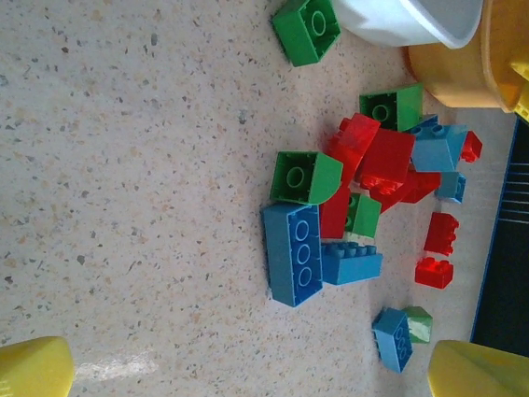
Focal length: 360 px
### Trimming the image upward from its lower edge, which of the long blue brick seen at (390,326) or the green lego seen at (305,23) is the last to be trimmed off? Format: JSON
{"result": "the green lego"}

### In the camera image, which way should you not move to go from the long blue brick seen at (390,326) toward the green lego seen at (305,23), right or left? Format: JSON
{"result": "right"}

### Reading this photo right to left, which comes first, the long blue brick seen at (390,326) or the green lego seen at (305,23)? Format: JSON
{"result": "the long blue brick"}

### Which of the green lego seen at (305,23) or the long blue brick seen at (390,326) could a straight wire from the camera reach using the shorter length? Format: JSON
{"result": "the green lego"}

